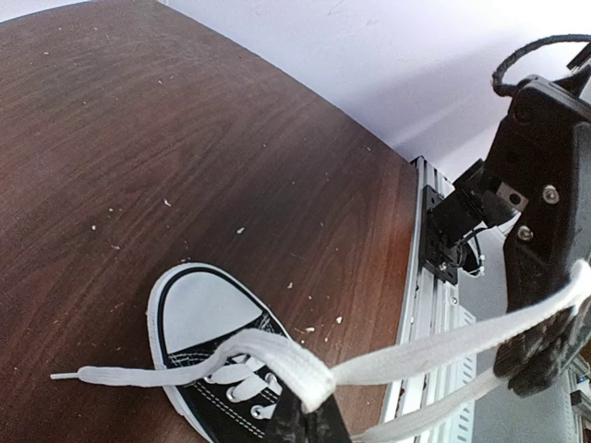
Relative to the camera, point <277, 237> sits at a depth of 29 centimetres.
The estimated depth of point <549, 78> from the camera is 41 centimetres.
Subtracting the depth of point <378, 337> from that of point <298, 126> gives 15 centimetres.
